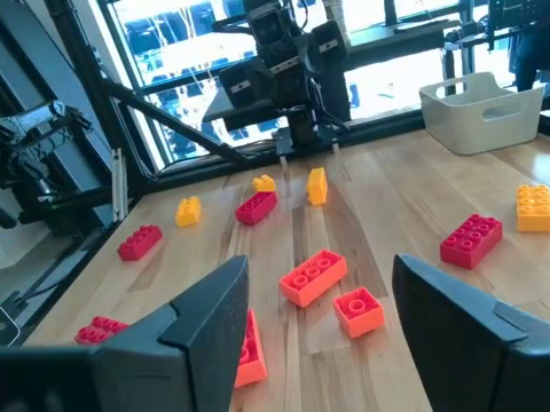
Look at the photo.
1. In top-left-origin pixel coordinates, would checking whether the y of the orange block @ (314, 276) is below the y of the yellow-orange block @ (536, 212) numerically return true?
No
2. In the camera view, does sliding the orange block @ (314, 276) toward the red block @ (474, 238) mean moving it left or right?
Right
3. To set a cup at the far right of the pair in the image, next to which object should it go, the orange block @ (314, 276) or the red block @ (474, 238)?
The red block
